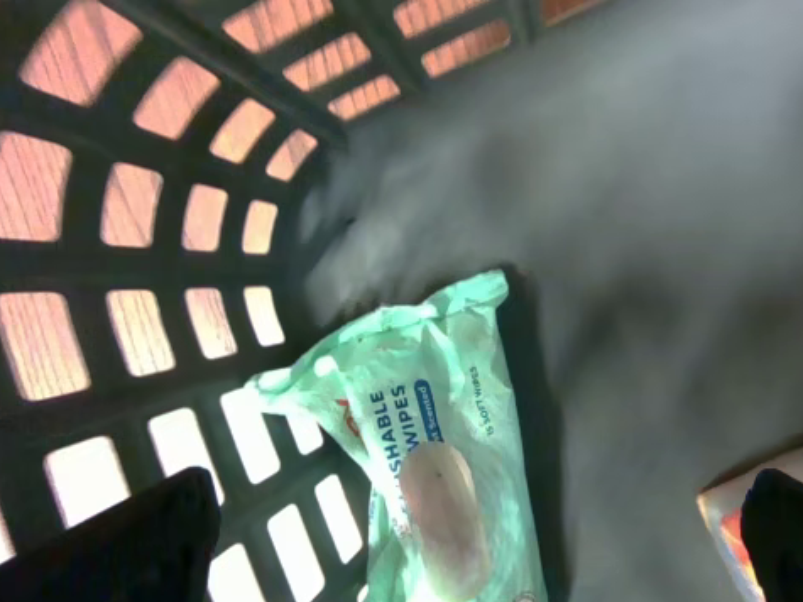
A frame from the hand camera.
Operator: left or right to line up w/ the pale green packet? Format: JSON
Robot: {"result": "left"}
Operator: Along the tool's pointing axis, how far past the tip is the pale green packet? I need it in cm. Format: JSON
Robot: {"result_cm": 6.4}
